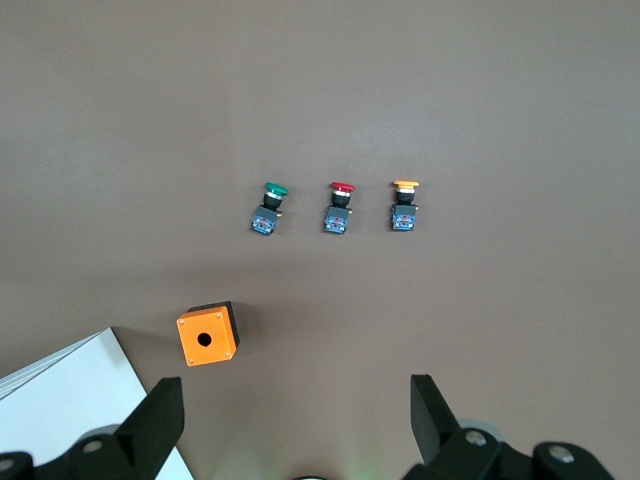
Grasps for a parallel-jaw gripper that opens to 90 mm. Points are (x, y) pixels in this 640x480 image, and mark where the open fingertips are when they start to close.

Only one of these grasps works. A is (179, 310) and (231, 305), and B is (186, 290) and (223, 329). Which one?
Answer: A

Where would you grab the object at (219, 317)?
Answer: [[178, 312], [233, 309]]

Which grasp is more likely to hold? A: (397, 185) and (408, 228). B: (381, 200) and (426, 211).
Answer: B

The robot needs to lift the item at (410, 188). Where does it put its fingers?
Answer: [[386, 205], [419, 206]]

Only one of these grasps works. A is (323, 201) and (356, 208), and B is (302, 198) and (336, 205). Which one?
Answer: A

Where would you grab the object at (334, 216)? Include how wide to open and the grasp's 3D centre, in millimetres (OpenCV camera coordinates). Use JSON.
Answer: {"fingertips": [[322, 204], [355, 211]], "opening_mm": 55, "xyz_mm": [27, -55, 629]}

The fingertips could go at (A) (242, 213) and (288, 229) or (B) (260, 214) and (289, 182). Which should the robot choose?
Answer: A

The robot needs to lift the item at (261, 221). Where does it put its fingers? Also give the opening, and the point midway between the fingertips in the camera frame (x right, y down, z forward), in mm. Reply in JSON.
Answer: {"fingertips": [[254, 202], [287, 214]], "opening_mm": 56, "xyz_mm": [-83, -54, 627]}

